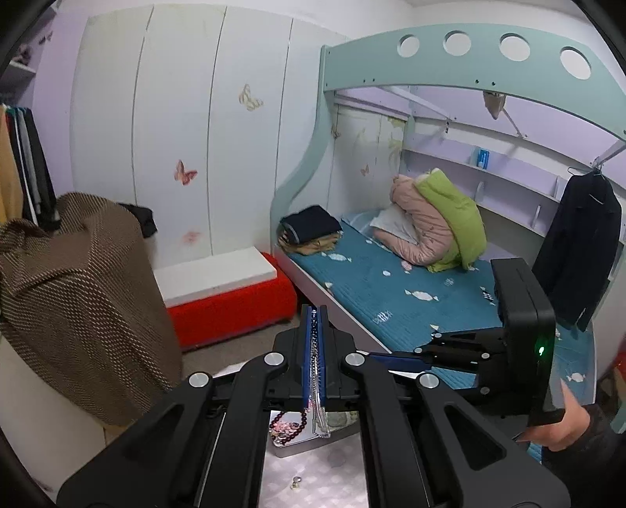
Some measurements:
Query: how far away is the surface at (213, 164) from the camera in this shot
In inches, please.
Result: 43.3 in
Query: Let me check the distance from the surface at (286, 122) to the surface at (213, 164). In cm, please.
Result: 46.5 cm
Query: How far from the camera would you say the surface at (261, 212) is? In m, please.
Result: 1.377 m
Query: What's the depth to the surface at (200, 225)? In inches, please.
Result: 47.1 in
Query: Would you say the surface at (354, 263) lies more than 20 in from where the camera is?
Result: Yes
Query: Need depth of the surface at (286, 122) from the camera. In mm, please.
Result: 1205 mm
